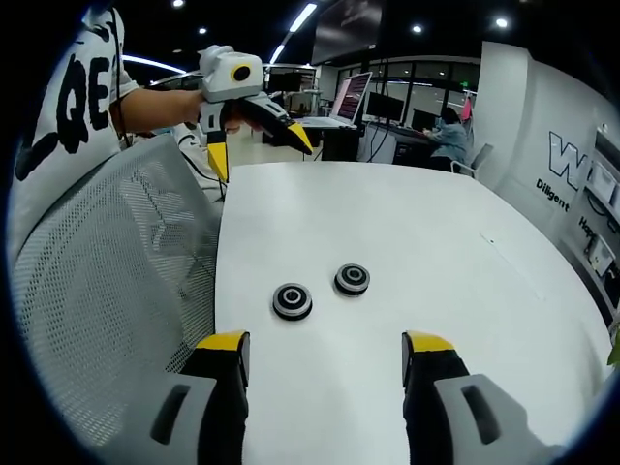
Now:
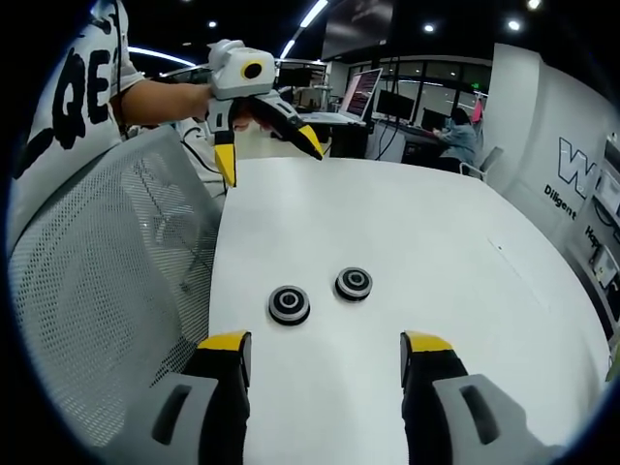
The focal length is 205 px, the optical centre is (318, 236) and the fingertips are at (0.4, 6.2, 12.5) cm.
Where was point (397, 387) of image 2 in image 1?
[399, 387]
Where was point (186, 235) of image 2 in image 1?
[186, 241]
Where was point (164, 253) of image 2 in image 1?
[163, 259]
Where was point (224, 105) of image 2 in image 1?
[215, 107]
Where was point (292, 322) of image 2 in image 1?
[295, 317]
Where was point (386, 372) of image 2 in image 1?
[386, 370]
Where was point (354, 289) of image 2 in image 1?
[352, 284]
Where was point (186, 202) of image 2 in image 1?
[184, 208]
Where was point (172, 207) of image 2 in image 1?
[171, 214]
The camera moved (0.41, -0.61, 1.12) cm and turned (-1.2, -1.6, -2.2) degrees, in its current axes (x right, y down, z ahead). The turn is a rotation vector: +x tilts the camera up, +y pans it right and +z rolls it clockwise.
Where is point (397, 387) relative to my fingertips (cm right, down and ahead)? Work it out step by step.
In image 1: (399, 387)
Lens distortion: too large to triangulate
Depth by eye: about 14.9 cm
Right of the camera: about 7.7 cm
Down from the camera: about 14.8 cm
Offset = (right, down, depth) - fingertips = (7.7, 14.8, 14.9) - (0.4, 6.2, 12.5) = (7.3, 8.6, 2.4) cm
Between the fingers? no
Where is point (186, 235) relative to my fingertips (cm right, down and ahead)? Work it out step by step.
In image 1: (186, 241)
Lens distortion: too large to triangulate
Depth by eye: about 24.8 cm
Right of the camera: about -18.9 cm
Down from the camera: about -0.1 cm
Offset = (right, down, depth) - fingertips = (-18.9, -0.1, 24.8) - (0.4, 6.2, 12.5) = (-19.3, -6.3, 12.3) cm
Between the fingers? no
